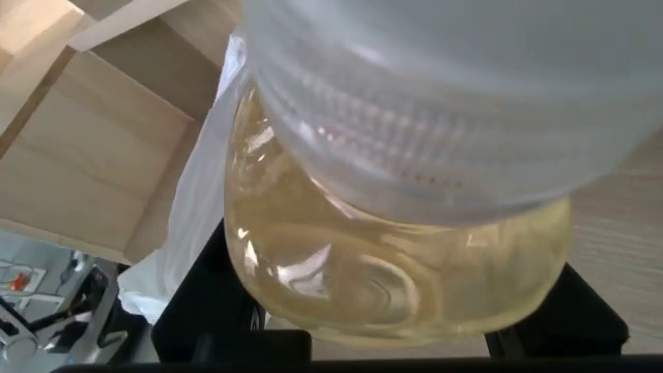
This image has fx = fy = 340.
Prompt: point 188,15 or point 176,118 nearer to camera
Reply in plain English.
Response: Comparing how far point 188,15 and point 176,118 are from the camera, the nearer is point 188,15.

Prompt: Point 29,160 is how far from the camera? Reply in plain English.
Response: The z-distance from the camera to point 29,160 is 580 mm.

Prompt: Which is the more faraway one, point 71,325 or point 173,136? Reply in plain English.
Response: Comparing point 173,136 and point 71,325, the more distant object is point 71,325.

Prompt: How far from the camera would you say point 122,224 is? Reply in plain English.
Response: Point 122,224 has a depth from the camera of 704 mm.

